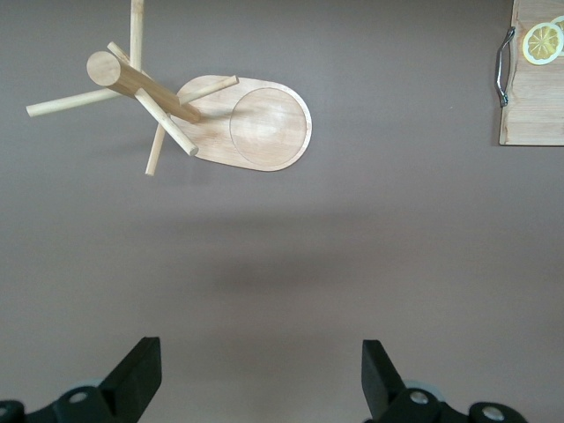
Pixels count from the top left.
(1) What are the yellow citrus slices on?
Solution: A wooden tray or board.
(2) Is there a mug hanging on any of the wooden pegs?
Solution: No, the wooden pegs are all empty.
(3) How far back from the lens is the rack near (256, 123)?
Solution: 52.0 cm.
(4) How far away from the viewer does point (115, 94) sit?
Solution: 28.3 cm.
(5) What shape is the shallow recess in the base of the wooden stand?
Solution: The recess is round.
